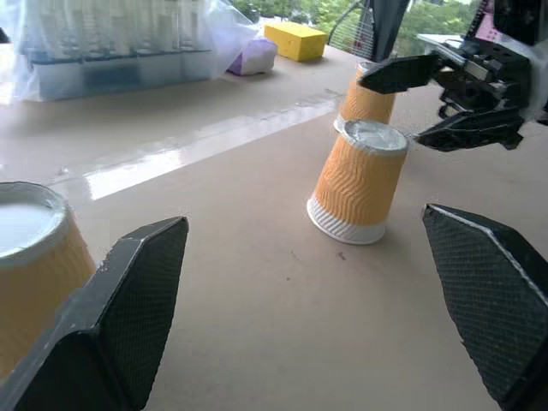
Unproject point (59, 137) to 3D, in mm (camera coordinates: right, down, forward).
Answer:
(-206, -67, 321)

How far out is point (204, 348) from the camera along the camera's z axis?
0.185m

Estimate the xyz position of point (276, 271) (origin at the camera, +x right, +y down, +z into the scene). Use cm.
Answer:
(0.2, 4.5, 23.9)

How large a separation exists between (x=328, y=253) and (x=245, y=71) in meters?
0.398

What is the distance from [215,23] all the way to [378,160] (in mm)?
351

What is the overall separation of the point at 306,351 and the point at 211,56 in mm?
435

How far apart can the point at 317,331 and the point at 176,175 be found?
0.188 metres

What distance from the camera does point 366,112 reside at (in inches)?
16.44

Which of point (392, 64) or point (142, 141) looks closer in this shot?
point (392, 64)

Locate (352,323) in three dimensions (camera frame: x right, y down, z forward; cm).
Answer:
(5.0, 7.5, 21.7)

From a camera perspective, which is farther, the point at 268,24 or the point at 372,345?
the point at 268,24

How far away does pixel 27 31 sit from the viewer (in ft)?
1.141

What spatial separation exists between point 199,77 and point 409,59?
313 millimetres

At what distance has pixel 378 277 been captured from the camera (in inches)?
10.00

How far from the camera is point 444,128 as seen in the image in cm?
26.0

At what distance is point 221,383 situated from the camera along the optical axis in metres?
0.173

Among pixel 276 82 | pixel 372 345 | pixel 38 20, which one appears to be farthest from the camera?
pixel 276 82

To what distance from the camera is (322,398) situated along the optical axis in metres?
0.176

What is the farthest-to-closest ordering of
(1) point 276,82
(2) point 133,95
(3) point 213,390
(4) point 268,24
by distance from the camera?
(4) point 268,24 > (1) point 276,82 > (2) point 133,95 > (3) point 213,390

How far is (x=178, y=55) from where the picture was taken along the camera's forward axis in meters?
0.451

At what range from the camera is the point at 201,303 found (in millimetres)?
207

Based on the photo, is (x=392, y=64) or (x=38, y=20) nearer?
(x=392, y=64)

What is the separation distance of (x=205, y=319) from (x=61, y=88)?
33.4cm
